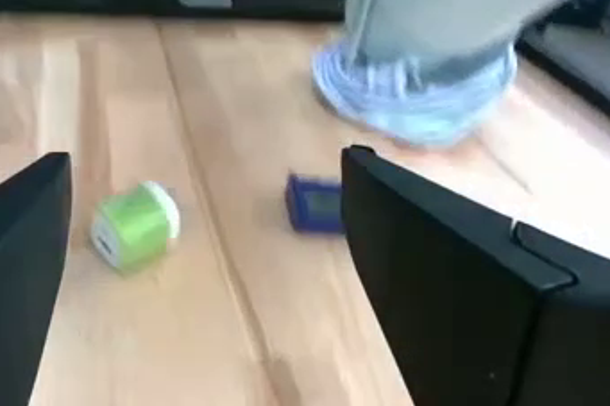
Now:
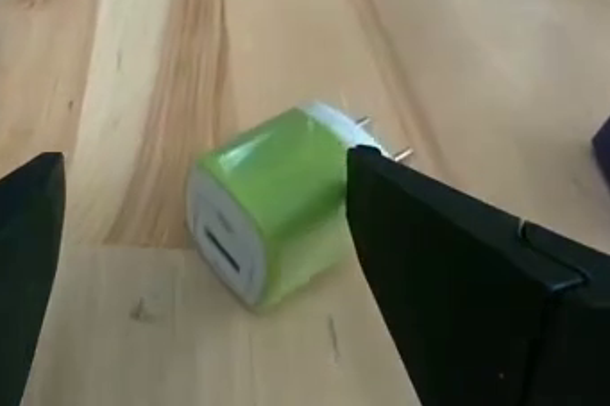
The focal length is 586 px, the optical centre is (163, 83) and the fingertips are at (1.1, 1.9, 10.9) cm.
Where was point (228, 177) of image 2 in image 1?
[107, 213]
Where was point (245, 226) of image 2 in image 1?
[115, 235]
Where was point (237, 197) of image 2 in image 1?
[111, 222]
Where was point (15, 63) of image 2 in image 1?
out of view
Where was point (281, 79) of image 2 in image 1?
[135, 173]
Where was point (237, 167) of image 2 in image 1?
[110, 209]
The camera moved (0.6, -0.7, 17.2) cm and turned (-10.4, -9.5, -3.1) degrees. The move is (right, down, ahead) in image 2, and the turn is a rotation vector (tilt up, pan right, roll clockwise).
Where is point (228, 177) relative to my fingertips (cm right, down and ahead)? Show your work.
Same point in image 1: (107, 213)
Lens distortion: small
With the camera's turn undone = (107, 213) rotated by (10.4, 9.5, 3.1) degrees = (201, 104)
Disparity in y = 104 − 177 = -73 px
Pixels from centre = 104 − 83 = 21 px
Depth = (focal length × move down − pixels from centre × move ahead) ÷ disparity = (586 × (-0.7) − 21 × 17.2) ÷ (-73) = (-410.2 − 361.2) ÷ (-73) = -771.4 ÷ (-73) = 10.6 cm
Right of the camera = (x − centre x) × depth ÷ focal length = (228 − 163) × 10.6 ÷ 586 = 1.2 cm
Down from the camera = (y − centre y) × depth ÷ focal length = (177 − 83) × 10.6 ÷ 586 = 1.7 cm
Offset = (right, down, depth) − fingertips = (1.2, 1.7, 10.6) − (1.1, 1.9, 10.9) = (0.1, -0.2, -0.3) cm
Between the fingers? yes
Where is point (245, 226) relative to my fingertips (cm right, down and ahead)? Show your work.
Same point in image 1: (115, 235)
Lens distortion: small
With the camera's turn undone = (115, 235) rotated by (10.4, 9.5, 3.1) degrees = (207, 125)
Disparity in y = 125 − 226 = -101 px
Pixels from centre = 125 − 83 = 42 px
Depth = (focal length × move down − pixels from centre × move ahead) ÷ disparity = (586 × (-0.7) − 42 × 17.2) ÷ (-101) = (-410.2 − 722.4) ÷ (-101) = -1132.6 ÷ (-101) = 11.2 cm
Right of the camera = (x − centre x) × depth ÷ focal length = (245 − 163) × 11.2 ÷ 586 = 1.6 cm
Down from the camera = (y − centre y) × depth ÷ focal length = (226 − 83) × 11.2 ÷ 586 = 2.7 cm
Offset = (right, down, depth) − fingertips = (1.6, 2.7, 11.2) − (1.1, 1.9, 10.9) = (0.5, 0.8, 0.3) cm
Between the fingers? yes
